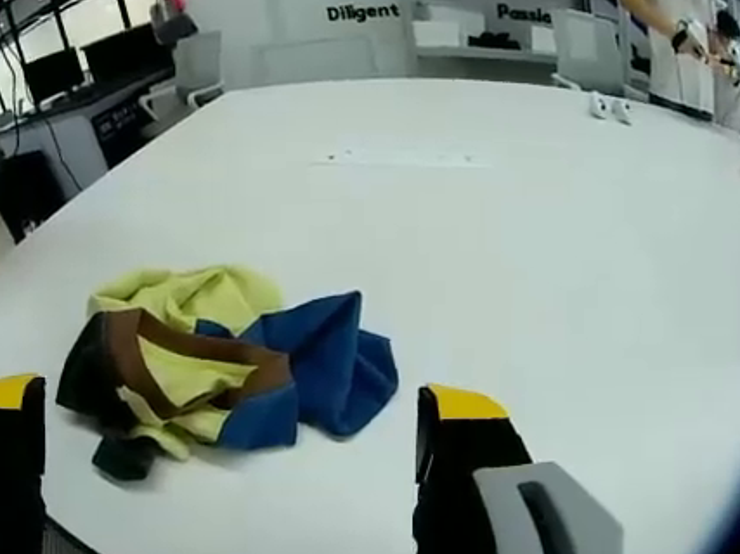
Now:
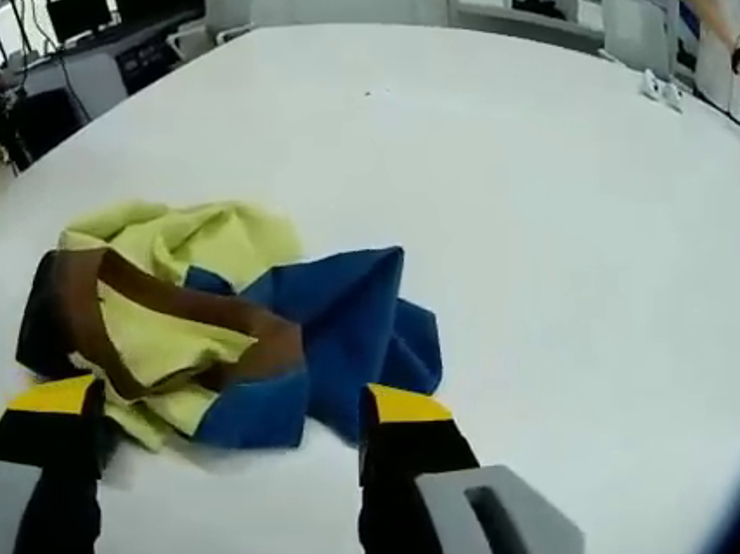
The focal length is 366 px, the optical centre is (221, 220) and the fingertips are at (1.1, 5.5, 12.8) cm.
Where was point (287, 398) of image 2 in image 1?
[283, 409]
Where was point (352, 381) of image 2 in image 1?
[330, 393]
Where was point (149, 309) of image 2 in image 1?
[174, 352]
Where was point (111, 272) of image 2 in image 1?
[146, 327]
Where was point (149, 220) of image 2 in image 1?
[158, 284]
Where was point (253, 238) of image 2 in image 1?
[244, 293]
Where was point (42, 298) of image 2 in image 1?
[89, 350]
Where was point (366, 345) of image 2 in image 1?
[337, 366]
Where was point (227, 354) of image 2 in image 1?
[234, 381]
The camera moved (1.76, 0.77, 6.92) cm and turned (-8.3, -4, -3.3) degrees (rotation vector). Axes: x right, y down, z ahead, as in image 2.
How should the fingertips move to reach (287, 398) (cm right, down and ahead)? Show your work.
Same point in image 1: (283, 409)
Lens distortion: too large to triangulate
Depth by eye ≈ 16.0 cm
Right of the camera ≈ 3.2 cm
Down from the camera ≈ 8.6 cm
Offset = (right, down, depth) − fingertips = (3.2, 8.6, 16.0) − (1.1, 5.5, 12.8) = (2.1, 3.1, 3.2) cm
Is that point where the fingertips would close? no
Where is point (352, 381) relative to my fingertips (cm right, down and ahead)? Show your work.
Same point in image 1: (330, 393)
Lens distortion: too large to triangulate
Depth by eye ≈ 16.6 cm
Right of the camera ≈ 6.7 cm
Down from the camera ≈ 8.3 cm
Offset = (right, down, depth) − fingertips = (6.7, 8.3, 16.6) − (1.1, 5.5, 12.8) = (5.6, 2.8, 3.8) cm
Is that point where the fingertips would close? no
